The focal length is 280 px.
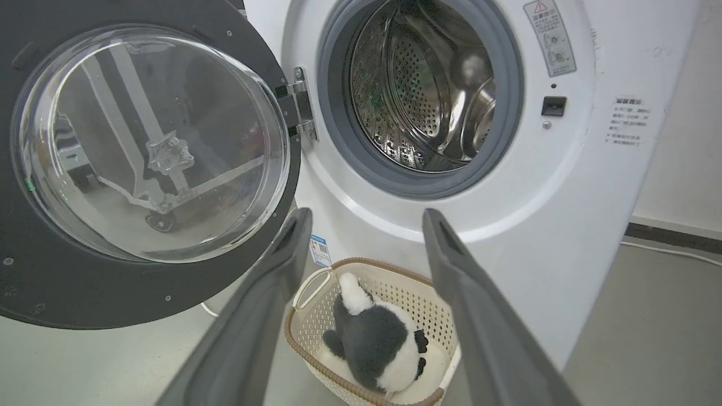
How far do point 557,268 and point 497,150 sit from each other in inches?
7.17

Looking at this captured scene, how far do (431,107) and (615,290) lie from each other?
24.81 inches

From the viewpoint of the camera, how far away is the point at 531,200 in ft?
1.200

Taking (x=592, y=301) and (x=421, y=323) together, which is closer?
(x=592, y=301)

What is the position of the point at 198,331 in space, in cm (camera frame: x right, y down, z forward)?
(-41.0, 33.5, 69.4)

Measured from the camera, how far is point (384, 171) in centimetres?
54.1

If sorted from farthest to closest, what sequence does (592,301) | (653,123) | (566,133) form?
(592,301) → (566,133) → (653,123)

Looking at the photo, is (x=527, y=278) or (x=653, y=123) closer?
(x=653, y=123)

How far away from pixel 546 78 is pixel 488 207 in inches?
7.23

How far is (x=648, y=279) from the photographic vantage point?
0.632m

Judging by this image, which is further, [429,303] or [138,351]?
[138,351]

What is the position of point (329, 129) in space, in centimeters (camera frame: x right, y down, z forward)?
(-5.8, -13.7, 54.1)

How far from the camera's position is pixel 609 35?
239 millimetres

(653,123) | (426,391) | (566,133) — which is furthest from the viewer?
(426,391)

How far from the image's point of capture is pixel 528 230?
37.2cm

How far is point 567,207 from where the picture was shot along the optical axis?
0.329 meters

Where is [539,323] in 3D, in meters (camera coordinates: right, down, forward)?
(0.287, 0.197, 0.433)

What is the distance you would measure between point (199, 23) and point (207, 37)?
0.020 m

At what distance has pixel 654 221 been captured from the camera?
2.307 ft

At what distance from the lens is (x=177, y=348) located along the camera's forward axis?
66.1 centimetres

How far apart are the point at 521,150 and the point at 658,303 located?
1.924ft

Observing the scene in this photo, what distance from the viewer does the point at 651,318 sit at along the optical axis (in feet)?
1.807

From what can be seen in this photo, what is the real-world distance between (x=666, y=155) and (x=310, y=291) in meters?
0.925
